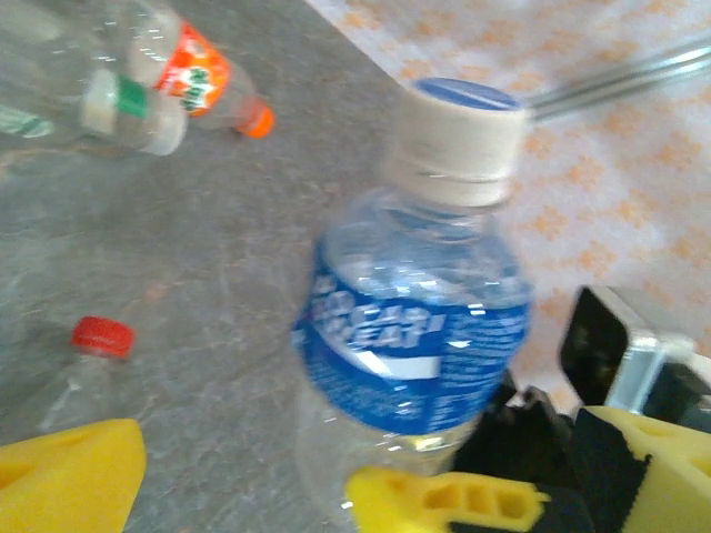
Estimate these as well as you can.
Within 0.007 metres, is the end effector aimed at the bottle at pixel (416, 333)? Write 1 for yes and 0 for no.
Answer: 0
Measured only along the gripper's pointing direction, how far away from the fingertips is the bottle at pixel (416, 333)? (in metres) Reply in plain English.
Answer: In the gripper's forward direction, the gap from the tips to the bottle at pixel (416, 333) measures 0.021 metres.
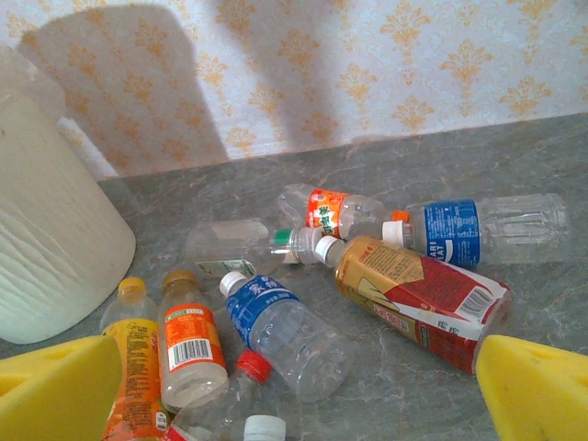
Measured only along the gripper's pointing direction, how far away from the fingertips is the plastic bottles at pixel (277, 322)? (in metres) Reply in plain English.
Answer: In the gripper's forward direction, the gap from the tips to the plastic bottles at pixel (277, 322) measures 0.170 metres.
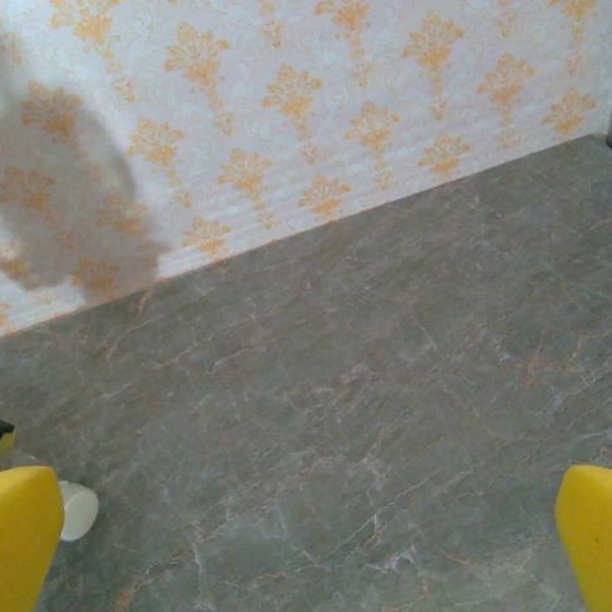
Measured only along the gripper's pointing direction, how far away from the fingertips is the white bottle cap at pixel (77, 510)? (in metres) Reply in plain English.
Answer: In the gripper's forward direction, the gap from the tips to the white bottle cap at pixel (77, 510) measures 0.223 metres.
